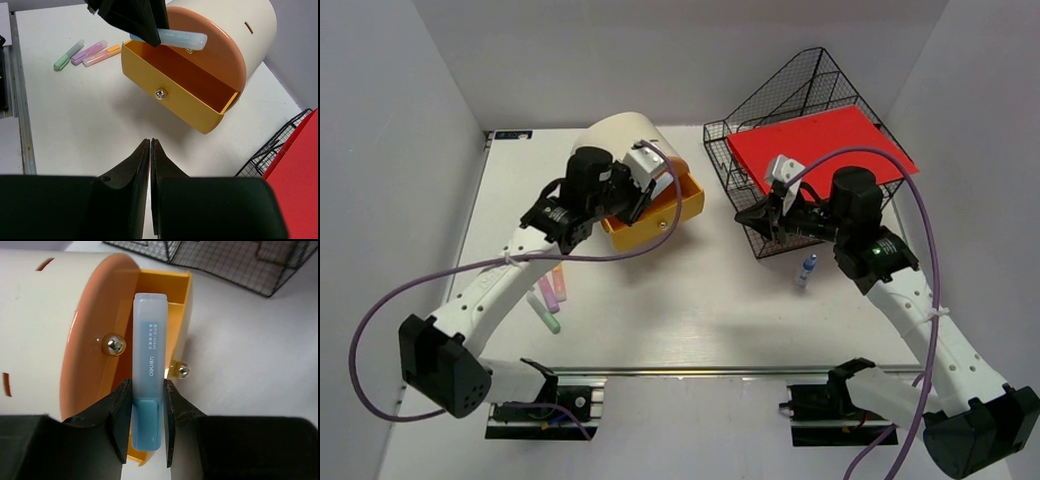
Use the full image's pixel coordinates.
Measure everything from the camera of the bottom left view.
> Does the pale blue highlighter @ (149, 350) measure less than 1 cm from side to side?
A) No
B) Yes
A
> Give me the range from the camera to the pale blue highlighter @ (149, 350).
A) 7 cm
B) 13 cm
B
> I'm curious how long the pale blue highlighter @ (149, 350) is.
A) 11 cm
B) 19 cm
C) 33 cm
A
